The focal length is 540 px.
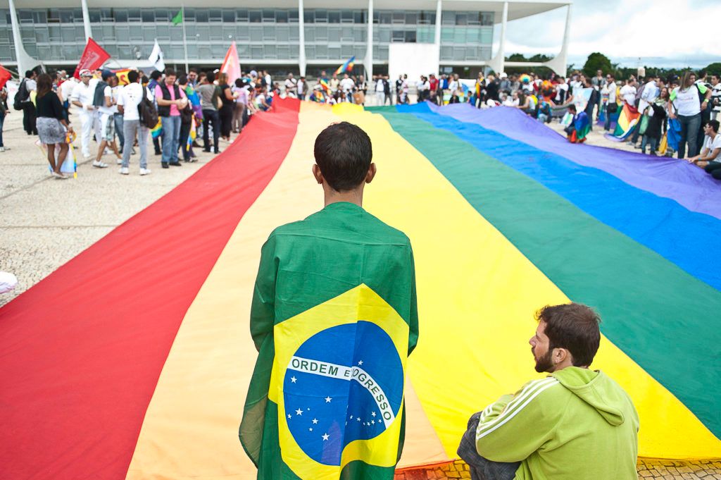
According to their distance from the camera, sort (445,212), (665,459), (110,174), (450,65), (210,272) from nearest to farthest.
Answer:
(665,459) < (210,272) < (445,212) < (110,174) < (450,65)

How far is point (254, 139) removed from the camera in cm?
739

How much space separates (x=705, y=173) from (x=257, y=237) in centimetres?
498

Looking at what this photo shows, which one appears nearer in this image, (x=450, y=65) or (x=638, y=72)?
(x=638, y=72)

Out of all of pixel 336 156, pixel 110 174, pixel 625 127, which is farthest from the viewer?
pixel 625 127

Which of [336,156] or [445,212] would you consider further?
[445,212]

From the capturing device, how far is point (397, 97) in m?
20.5

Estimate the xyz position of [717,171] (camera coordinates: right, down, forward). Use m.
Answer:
(3.78, -0.72, 5.70)

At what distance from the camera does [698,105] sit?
814 cm

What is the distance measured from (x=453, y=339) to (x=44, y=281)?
269 centimetres

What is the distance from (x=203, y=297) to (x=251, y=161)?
3.43 metres

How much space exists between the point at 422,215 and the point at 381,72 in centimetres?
3039

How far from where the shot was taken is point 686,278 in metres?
3.48

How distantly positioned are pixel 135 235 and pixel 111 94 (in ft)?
15.4

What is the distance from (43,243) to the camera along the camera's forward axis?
4688mm

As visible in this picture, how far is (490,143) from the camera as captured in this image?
23.1 ft

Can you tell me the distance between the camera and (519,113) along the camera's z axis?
8648mm

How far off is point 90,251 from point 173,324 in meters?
1.51

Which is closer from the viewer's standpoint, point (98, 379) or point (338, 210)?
point (338, 210)

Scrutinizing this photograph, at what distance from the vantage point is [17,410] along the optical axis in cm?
232

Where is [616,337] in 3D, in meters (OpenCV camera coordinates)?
(1.35, 0.51, 2.84)

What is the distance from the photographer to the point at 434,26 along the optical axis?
32688mm

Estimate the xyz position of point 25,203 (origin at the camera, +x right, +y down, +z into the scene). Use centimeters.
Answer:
(-374, -41, 602)
